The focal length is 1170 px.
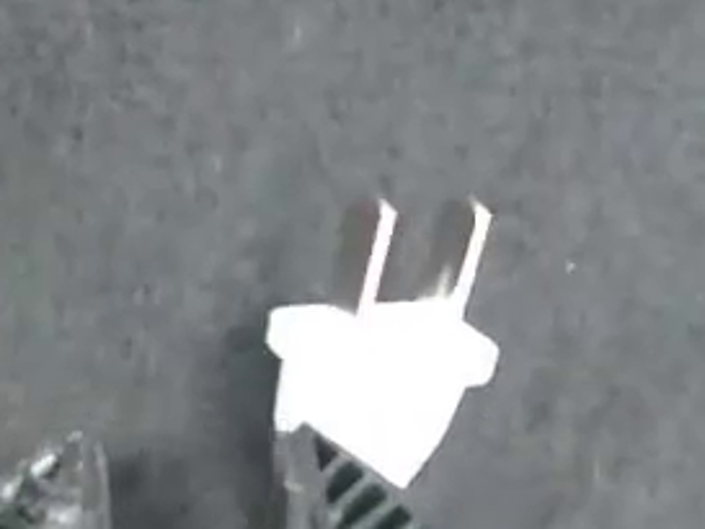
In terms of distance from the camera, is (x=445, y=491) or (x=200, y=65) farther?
(x=445, y=491)

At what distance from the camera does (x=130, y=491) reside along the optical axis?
13.2 cm

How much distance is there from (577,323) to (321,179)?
0.038 metres

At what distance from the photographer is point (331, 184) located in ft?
0.430

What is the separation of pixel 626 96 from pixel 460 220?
0.92 inches

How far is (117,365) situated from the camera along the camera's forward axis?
128mm

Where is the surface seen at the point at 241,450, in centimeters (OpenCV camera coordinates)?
(-1.3, 2.2, 13.6)

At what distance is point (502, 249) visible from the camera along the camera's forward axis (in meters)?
0.140

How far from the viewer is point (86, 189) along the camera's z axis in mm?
122

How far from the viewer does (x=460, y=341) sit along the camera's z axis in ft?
0.446

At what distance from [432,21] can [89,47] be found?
0.122 feet

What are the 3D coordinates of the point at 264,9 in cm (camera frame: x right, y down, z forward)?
(-0.9, -2.7, 12.4)

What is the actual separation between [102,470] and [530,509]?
2.29 inches

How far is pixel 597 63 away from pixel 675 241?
2.5 cm

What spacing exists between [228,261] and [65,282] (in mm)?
18

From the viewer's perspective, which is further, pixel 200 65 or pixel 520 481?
pixel 520 481

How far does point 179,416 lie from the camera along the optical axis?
13.2 cm

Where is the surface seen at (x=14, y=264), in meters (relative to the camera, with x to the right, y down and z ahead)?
(-0.036, 0.000, 0.121)

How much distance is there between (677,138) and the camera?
0.472 feet

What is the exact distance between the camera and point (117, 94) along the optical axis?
0.121 metres
